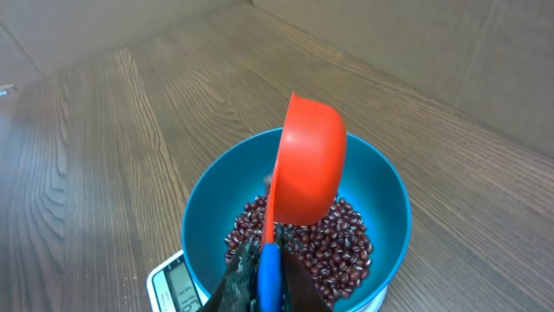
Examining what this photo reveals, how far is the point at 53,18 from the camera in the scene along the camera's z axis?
0.71 metres

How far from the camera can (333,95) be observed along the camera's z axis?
46.6 cm

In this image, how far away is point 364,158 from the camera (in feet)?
0.79

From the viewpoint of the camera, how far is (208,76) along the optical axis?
1.946 feet

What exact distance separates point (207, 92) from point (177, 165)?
7.43 inches

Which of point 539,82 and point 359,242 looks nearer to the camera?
point 359,242

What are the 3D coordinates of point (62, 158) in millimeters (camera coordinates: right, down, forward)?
(-370, 6, 487)

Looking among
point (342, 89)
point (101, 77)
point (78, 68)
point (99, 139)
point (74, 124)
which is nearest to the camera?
point (342, 89)

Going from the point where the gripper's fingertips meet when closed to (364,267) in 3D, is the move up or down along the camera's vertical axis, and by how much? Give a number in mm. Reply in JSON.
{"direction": "down", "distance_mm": 55}

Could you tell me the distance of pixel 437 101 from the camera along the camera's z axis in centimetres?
40.9

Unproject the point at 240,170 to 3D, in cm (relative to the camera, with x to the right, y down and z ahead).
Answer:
(-3.4, 1.5, 27.5)

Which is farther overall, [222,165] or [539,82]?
[539,82]

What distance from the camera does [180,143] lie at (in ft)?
1.49

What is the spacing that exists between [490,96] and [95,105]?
0.70 metres

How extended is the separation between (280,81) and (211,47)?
27.1 centimetres

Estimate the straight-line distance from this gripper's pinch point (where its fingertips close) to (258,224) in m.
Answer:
0.17

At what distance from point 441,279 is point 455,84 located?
25.8 cm

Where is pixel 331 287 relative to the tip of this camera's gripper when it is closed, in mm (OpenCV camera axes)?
(44, 67, 121)

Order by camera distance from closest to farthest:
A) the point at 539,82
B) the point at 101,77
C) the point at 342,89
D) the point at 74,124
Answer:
the point at 539,82, the point at 342,89, the point at 74,124, the point at 101,77

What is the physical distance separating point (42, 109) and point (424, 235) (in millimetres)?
788

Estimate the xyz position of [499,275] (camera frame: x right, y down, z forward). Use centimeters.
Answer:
(19.6, 10.5, 24.3)

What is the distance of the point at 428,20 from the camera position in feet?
1.20

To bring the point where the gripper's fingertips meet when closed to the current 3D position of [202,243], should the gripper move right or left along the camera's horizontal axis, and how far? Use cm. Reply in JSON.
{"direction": "left", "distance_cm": 5.8}

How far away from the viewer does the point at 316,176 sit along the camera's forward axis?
4.53 inches

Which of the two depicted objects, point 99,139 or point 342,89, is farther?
point 99,139

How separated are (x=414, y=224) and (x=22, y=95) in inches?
36.06

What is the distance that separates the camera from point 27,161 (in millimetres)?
499
